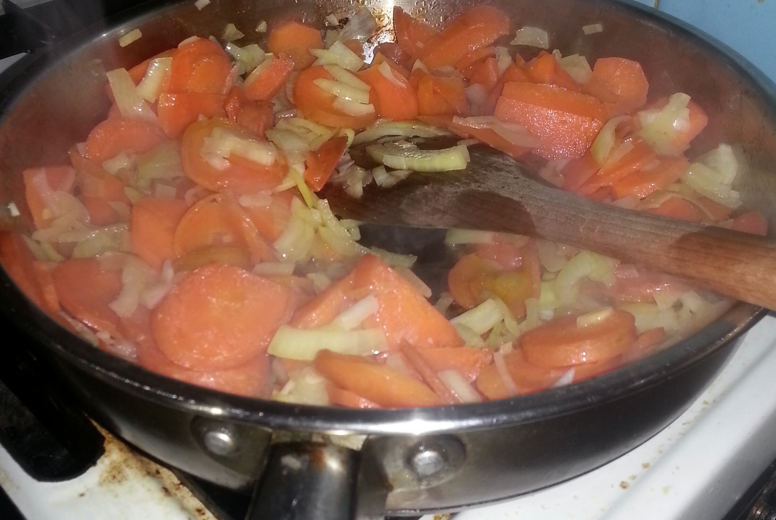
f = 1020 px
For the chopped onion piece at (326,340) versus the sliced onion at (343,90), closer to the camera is the chopped onion piece.
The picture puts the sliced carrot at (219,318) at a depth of 30.4 centimeters.
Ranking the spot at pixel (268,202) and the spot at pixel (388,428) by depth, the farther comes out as the spot at pixel (268,202).
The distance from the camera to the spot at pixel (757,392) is 31.6 centimeters.
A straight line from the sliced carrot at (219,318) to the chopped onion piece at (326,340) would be 3.3 centimeters long.
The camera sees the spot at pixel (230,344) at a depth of 30.0 centimeters.
